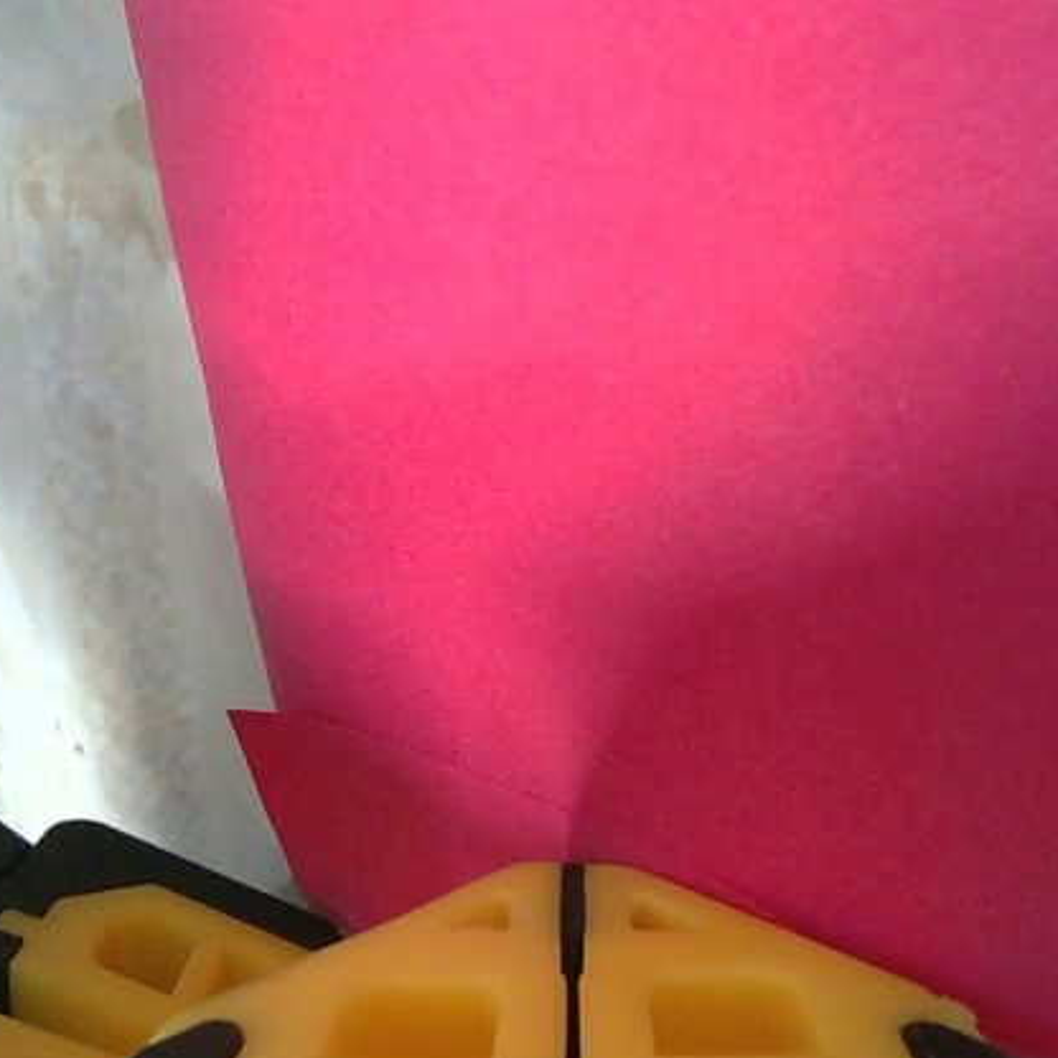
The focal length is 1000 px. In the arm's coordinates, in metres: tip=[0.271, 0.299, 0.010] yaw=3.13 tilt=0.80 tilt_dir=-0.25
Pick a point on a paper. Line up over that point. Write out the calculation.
Paper: pixel (700, 349)
Where the gripper would land: (585, 911)
Gap right in the picture ≈ 0.012 m
Gap up in the picture ≈ 0.053 m
Picture right, in the arm's axes = (cos(yaw), sin(yaw)) = (cos(3.13), sin(3.13)) = (-1.000, 0.012)
Picture up, in the arm's axes = (-sin(yaw), cos(yaw)) = (-0.012, -1.000)
Move = gap right × picture right + gap up × picture up = 0.012 × (-1.000, 0.012) + 0.053 × (-0.012, -1.000) = (-0.013, -0.053) m
New position = tip + move = (0.271, 0.299) + (-0.013, -0.053) = (0.258, 0.246) m
Distance to move = √((-0.013)² + (-0.053)²) = 0.055 m
Already lined up (within 0.02 m)? 0.055 ≥ 0.02, so no
